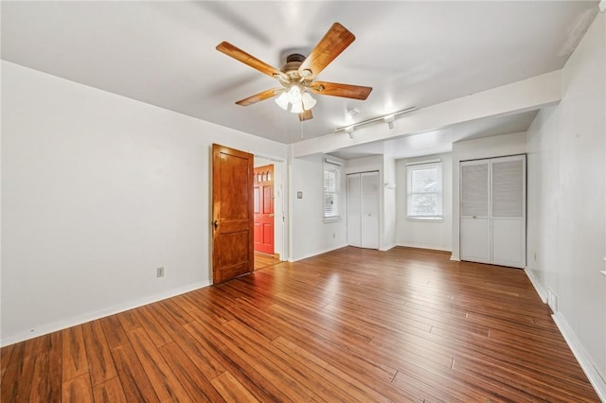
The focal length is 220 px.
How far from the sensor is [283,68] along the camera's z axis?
6.23 feet

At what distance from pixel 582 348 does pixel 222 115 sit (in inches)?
172

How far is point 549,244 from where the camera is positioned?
8.37 ft

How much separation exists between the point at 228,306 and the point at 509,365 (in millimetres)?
2658

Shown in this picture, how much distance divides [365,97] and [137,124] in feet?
9.02

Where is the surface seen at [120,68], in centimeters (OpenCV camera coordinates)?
(-175, -128, 210)

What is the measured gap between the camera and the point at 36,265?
2.10 m

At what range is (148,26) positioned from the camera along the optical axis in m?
1.62

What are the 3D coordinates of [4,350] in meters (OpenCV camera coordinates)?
(-2.54, 1.27, 1.87)

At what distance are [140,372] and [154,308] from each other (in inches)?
45.3

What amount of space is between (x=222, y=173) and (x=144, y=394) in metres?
2.67

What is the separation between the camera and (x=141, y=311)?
2555mm

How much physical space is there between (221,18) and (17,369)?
9.86 ft

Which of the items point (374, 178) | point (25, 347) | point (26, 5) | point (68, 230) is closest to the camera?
point (26, 5)

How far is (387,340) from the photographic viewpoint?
1966 millimetres

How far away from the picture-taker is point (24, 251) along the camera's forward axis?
2.04 meters

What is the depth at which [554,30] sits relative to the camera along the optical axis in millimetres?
1653

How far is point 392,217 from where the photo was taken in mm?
6035

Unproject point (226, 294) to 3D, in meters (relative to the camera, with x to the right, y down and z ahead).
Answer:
(-1.05, 1.28, 3.01)

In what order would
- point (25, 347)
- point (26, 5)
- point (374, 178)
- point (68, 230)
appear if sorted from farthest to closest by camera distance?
point (374, 178), point (68, 230), point (25, 347), point (26, 5)

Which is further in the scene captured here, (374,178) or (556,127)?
(374,178)

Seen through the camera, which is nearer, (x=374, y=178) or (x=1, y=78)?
(x=1, y=78)

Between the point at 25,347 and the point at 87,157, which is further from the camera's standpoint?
the point at 87,157
